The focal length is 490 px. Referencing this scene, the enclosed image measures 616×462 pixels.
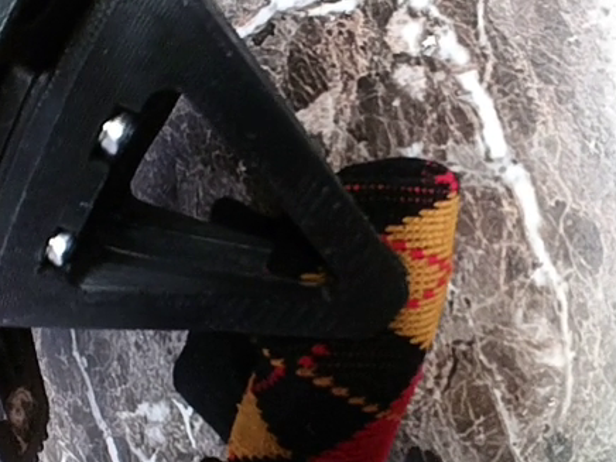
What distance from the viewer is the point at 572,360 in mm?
107

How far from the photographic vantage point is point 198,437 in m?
0.154

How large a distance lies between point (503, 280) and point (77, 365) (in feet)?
0.533

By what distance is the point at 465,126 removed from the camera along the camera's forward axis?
0.118 m

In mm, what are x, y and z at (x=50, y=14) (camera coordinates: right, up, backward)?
(-29, 24, -46)

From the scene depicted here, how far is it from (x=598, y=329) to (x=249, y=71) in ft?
0.333

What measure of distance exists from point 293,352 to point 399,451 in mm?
56

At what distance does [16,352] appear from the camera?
0.107 metres

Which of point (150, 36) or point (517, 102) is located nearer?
point (150, 36)

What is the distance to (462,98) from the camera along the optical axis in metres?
0.118

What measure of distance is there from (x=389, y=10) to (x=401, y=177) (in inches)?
2.35

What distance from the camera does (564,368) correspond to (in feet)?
0.355

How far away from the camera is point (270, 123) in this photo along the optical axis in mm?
70

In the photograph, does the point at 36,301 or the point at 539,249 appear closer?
the point at 36,301

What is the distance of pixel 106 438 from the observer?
0.568 ft

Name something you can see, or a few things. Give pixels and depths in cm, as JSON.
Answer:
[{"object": "argyle sock", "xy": [348, 389], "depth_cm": 9.3}]

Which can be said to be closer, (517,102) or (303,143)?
(303,143)

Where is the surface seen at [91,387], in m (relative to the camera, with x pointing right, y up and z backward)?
(-0.087, -0.063, -0.175)
